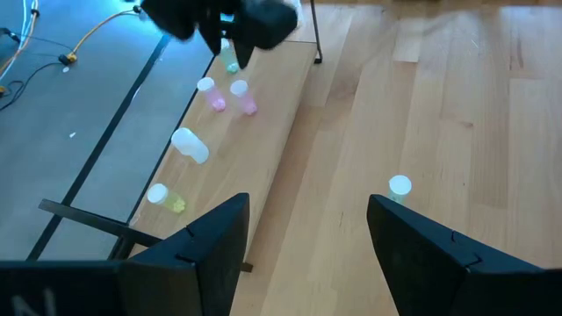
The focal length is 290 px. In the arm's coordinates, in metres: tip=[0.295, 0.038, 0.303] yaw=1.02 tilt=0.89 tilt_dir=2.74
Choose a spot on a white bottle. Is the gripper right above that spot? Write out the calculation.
White bottle: pixel (186, 141)
Where the gripper would land: (335, 291)
Error right in the picture ≈ -0.190 m
Error up in the picture ≈ 0.192 m
Picture right, in the arm's axes = (cos(yaw), sin(yaw)) = (cos(1.02), sin(1.02)) = (0.523, 0.852)
Picture up, in the arm's axes = (-sin(yaw), cos(yaw)) = (-0.852, 0.523)
Move = error right · picture right + error up · picture up = -0.190 · (0.523, 0.852) + 0.192 · (-0.852, 0.523) = (-0.263, -0.061) m
New position = tip + move = (0.295, 0.038) + (-0.263, -0.061) = (0.032, -0.023) m
Distance to move = √((-0.263)² + (-0.061)²) = 0.270 m
Lined up (within 0.02 m)? 0.270 ≥ 0.02, so no
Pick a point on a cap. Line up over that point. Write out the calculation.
Cap: pixel (159, 190)
Where the gripper would land: (335, 291)
Error right in the picture ≈ -0.218 m
Error up in the picture ≈ 0.118 m
Picture right, in the arm's axes = (cos(yaw), sin(yaw)) = (cos(1.02), sin(1.02)) = (0.523, 0.852)
Picture up, in the arm's axes = (-sin(yaw), cos(yaw)) = (-0.852, 0.523)
Move = error right · picture right + error up · picture up = -0.218 · (0.523, 0.852) + 0.118 · (-0.852, 0.523) = (-0.215, -0.124) m
New position = tip + move = (0.295, 0.038) + (-0.215, -0.124) = (0.080, -0.086) m
Distance to move = √((-0.215)² + (-0.124)²) = 0.248 m
Lined up before moving (within 0.02 m)? 0.248 ≥ 0.02, so no
